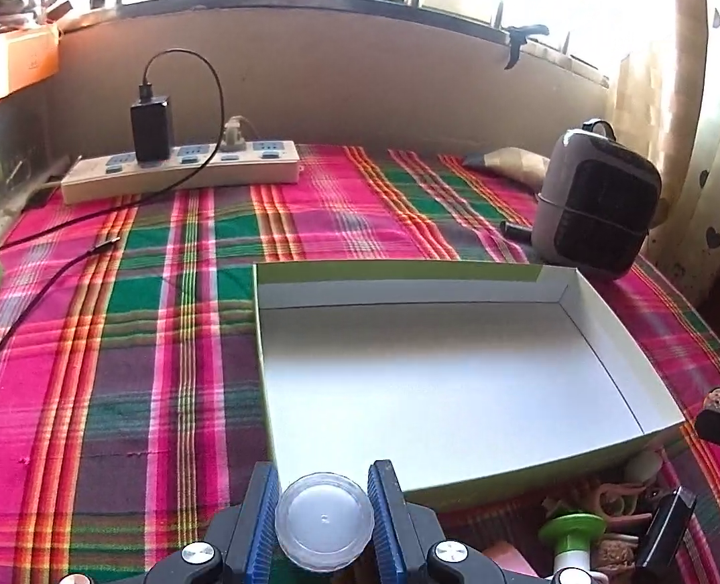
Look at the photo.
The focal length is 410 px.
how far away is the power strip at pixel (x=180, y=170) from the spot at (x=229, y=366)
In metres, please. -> approx 0.25m
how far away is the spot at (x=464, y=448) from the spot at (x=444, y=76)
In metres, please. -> approx 0.56m
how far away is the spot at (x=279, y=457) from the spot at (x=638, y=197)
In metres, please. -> approx 0.36m
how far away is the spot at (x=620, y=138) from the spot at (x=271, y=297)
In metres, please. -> approx 0.60m
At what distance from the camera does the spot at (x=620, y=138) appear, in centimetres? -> 53cm.
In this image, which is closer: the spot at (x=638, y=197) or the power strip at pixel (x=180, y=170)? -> The spot at (x=638, y=197) is in front.
